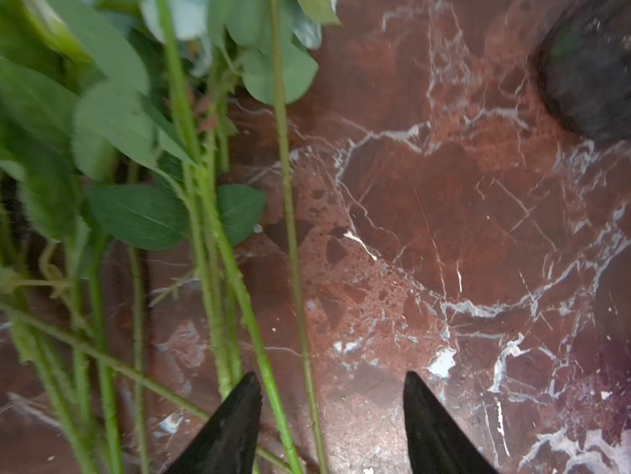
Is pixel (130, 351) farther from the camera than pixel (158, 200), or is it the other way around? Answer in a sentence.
Pixel (130, 351) is the more distant one.
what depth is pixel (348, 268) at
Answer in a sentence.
Its depth is about 17.7 centimetres.
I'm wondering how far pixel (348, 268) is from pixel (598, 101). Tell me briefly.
approx 19.6 centimetres
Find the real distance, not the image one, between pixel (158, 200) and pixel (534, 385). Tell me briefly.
25.8 centimetres
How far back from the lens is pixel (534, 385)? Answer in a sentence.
I'd estimate 17.1 centimetres.
